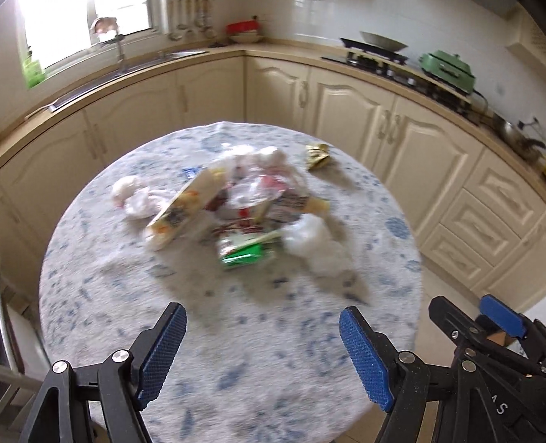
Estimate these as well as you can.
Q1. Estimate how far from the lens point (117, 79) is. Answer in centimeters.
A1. 67.3 cm.

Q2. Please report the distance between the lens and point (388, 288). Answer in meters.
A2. 0.257 m.

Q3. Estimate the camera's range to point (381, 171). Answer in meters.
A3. 1.008 m.

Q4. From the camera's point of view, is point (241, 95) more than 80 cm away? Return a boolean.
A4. True

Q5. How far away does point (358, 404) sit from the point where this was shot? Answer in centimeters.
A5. 16.8 cm.

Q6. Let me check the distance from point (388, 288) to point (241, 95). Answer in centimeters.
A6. 126.9 cm.

